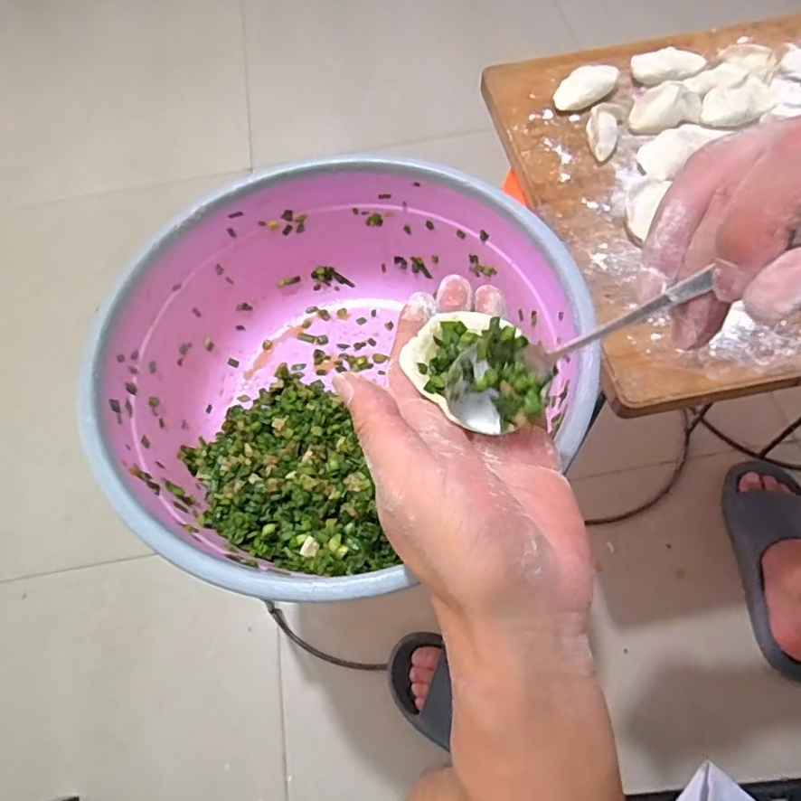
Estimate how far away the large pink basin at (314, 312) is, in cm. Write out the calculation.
Edge pixels: (450, 169), (174, 565)
Actual span ≈ 32.1 cm
Apparent span = √((450 − 174)² + (565 − 169)²) = 483 px
Focal length ≈ 560 px
Distance = focal length × actual span / apparent span = 560 × 32.1 / 483 = 37.2 cm
